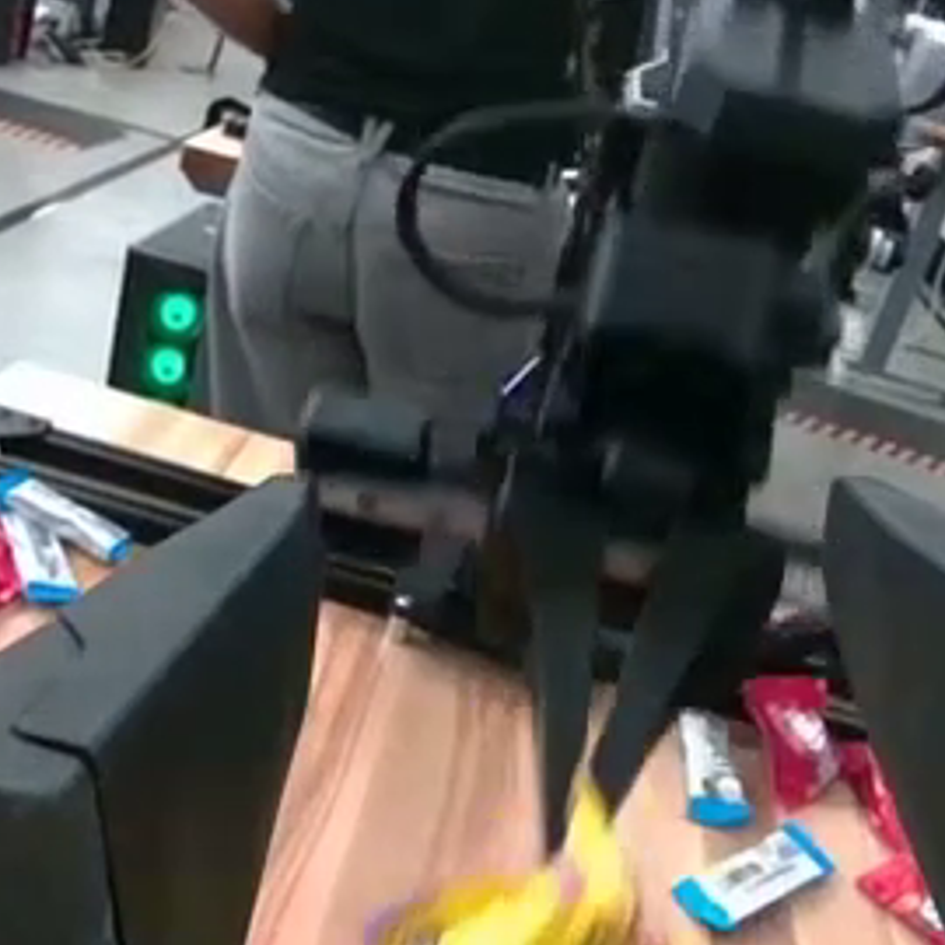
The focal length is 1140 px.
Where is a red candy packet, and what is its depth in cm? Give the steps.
Pixel: (782, 698)
Opposite edges: (779, 675), (815, 796)
Size in the image = sqrt((815 - 779)^2 + (796 - 675)^2) = 126 px
Actual size ≈ 7.1 cm
Depth = focal length * actual size / size in the image = 1140 * 7.1 / 126 = 64.2 cm
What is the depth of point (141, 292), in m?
2.304
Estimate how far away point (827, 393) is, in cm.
376.5
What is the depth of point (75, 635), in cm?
7.2
